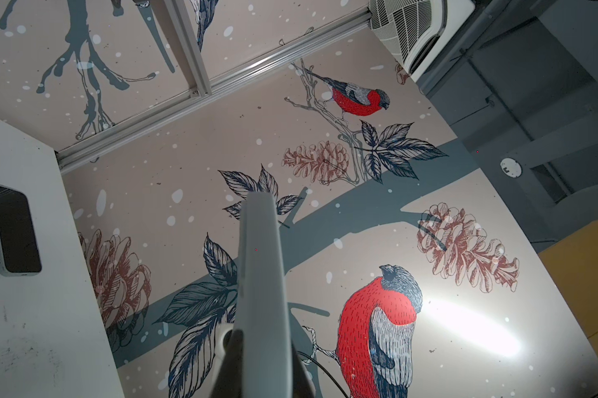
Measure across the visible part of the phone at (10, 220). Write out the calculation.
Real size ≈ 15.1 cm
Opposite edges: (4, 186), (21, 275)
Size in pixels = √((21 − 4)² + (275 − 186)²) = 91 px
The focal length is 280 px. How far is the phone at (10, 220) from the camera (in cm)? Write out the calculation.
Distance = focal length × real size / size in pixels = 280 × 15.1 / 91 = 46.5 cm
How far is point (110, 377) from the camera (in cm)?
54.5
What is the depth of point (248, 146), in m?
0.745
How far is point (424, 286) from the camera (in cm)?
63.1
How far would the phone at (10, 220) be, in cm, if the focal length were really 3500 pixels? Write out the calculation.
Distance = focal length × real size / size in pixels = 3500 × 15.1 / 91 = 580.8 cm
